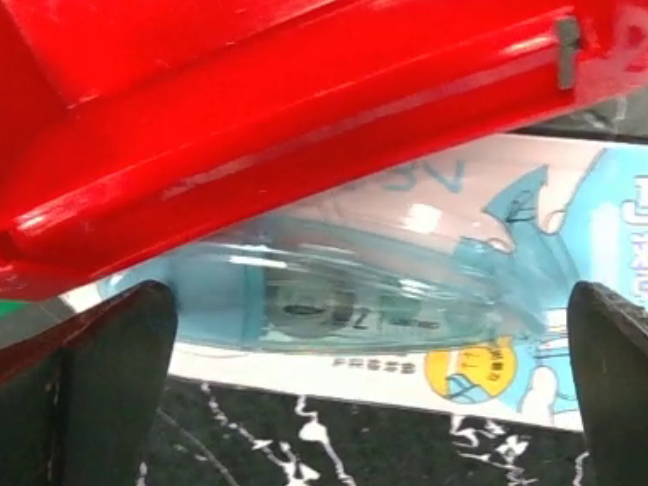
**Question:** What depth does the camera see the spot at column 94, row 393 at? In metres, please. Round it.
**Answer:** 0.12 metres

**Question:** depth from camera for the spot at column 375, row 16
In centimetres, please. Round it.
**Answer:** 13 centimetres

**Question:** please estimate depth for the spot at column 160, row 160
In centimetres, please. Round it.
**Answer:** 12 centimetres

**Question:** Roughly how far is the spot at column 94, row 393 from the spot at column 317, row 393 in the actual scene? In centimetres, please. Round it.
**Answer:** 8 centimetres

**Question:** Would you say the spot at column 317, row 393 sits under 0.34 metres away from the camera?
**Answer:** yes

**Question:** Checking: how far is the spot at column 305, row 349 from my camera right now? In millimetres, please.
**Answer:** 183 millimetres

